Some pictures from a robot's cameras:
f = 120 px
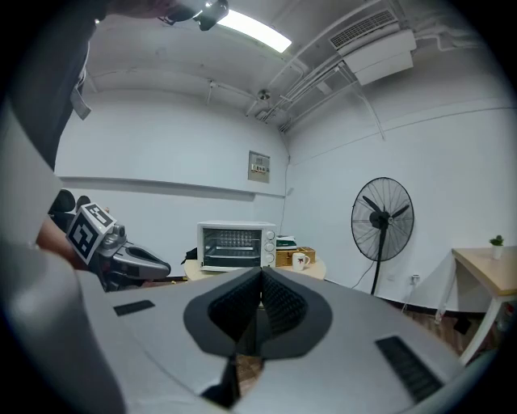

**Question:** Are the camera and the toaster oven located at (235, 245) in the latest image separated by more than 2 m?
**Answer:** no

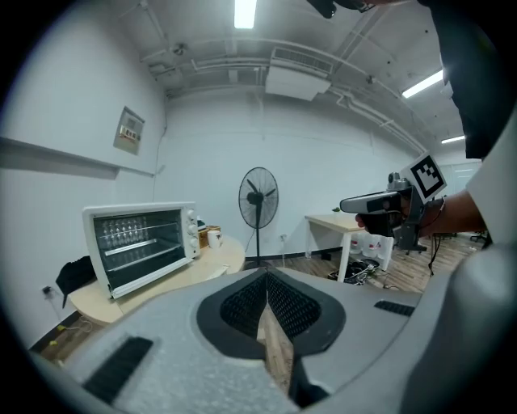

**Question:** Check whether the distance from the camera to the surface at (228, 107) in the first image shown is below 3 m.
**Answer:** yes

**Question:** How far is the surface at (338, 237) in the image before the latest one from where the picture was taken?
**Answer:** Roughly 1.55 m from the viewpoint.

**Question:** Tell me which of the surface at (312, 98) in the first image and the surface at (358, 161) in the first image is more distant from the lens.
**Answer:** Looks like the surface at (312, 98) in the first image.

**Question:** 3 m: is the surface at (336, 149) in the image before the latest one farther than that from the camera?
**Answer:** no

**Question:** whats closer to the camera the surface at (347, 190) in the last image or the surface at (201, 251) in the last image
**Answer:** I'd say the surface at (201, 251) in the last image.

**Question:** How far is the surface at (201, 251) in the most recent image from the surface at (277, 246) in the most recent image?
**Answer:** 1.55 m

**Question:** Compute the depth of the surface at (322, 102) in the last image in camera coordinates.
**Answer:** The camera is 1.87 m from the surface at (322, 102) in the last image.

